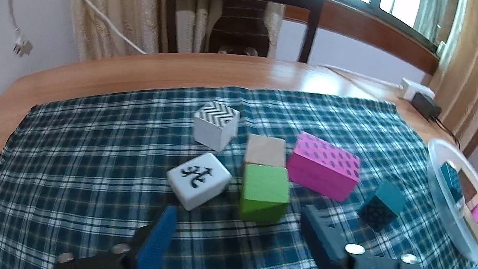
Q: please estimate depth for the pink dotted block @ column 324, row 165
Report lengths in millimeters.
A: Maybe 149mm.
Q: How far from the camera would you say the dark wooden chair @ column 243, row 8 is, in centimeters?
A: Roughly 42.1cm.
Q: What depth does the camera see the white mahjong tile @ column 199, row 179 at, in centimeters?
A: 14.3cm or so.
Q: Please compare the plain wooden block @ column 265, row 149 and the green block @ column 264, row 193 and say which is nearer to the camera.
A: The green block, I think.
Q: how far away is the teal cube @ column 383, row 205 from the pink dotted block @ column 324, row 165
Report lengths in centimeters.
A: approx 6.2cm
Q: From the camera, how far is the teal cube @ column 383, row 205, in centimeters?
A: About 13.1cm.
